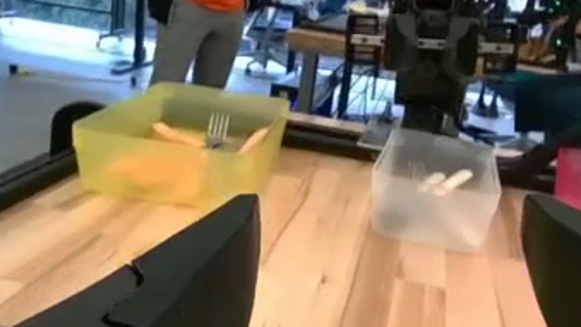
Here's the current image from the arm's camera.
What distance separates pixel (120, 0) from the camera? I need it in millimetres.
4816 mm
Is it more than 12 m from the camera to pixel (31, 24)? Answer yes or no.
No
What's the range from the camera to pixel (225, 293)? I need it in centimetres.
8.7 cm
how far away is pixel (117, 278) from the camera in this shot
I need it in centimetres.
7.4 cm
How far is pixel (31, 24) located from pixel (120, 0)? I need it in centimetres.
79.4 cm
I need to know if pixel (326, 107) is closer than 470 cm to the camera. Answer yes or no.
Yes
